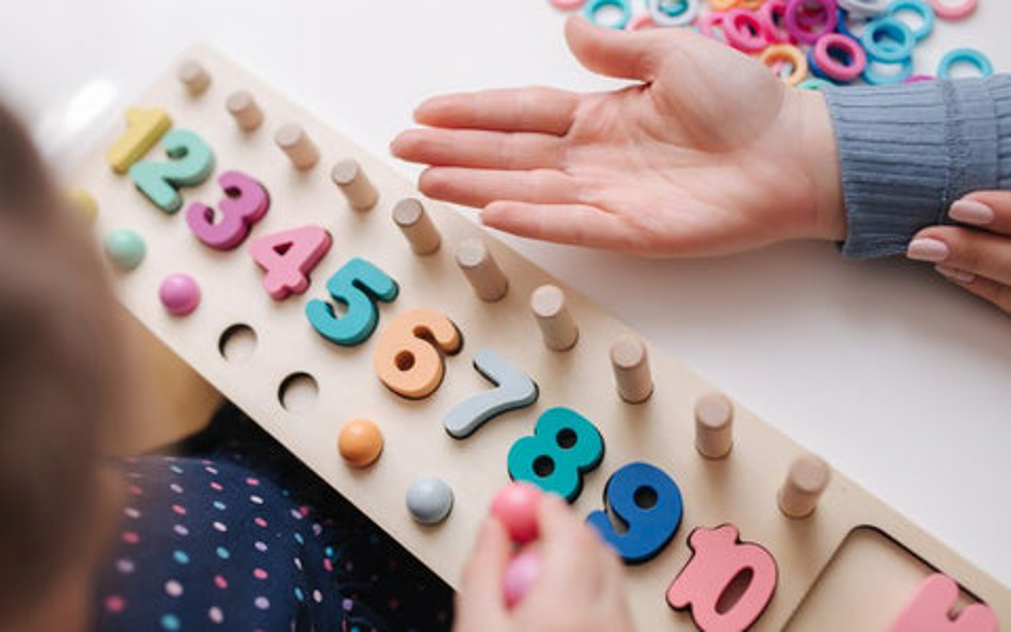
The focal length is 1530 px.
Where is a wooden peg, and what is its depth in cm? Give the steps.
Pixel: (630, 369)
Edges: (626, 336), (639, 403)
Apparent size = √((639 − 626)² + (403 − 336)²) = 68 px
Actual size ≈ 2.5 cm
Distance = focal length × actual size / apparent size = 1530 × 2.5 / 68 = 56.2 cm
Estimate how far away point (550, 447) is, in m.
0.58
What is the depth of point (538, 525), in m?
0.47
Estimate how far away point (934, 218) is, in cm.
59.2
